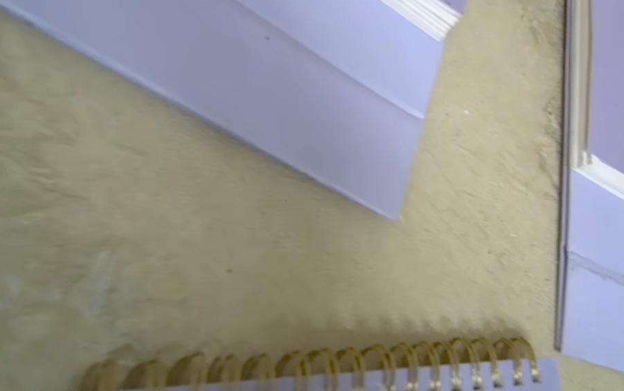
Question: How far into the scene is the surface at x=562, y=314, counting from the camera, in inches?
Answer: about 6.6 inches

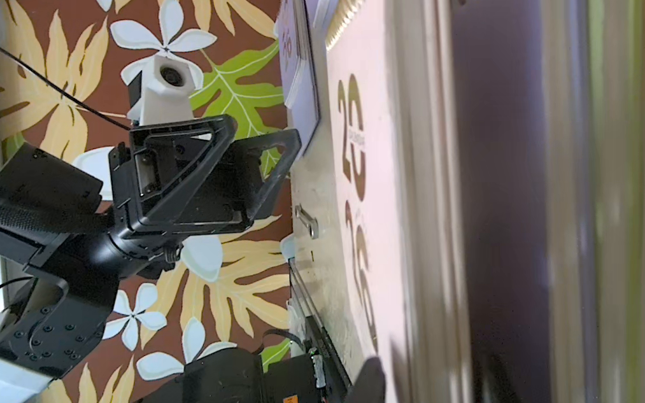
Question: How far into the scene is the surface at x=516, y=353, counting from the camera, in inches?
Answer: about 3.9 inches

